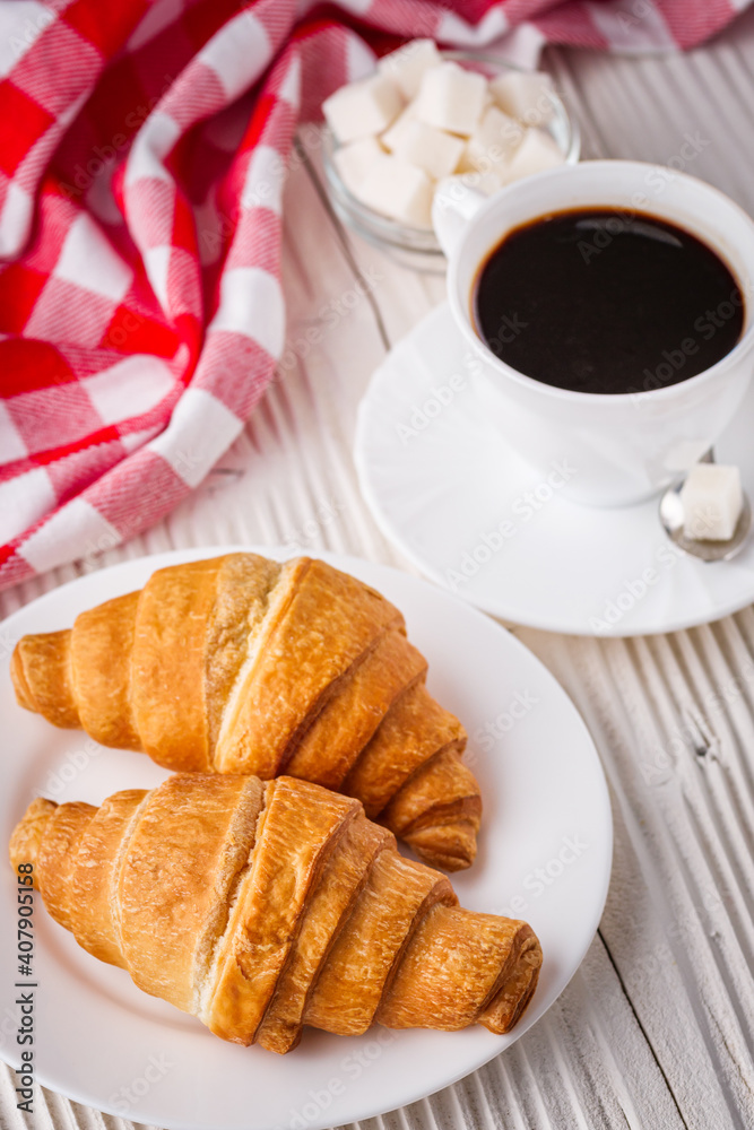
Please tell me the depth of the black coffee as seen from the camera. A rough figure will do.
46 centimeters.
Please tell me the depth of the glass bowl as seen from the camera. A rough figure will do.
54 centimeters.
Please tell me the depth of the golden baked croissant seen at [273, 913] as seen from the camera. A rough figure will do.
38 centimeters.
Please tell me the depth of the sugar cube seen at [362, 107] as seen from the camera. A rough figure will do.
54 centimeters.
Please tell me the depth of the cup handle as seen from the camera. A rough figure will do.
47 centimeters.
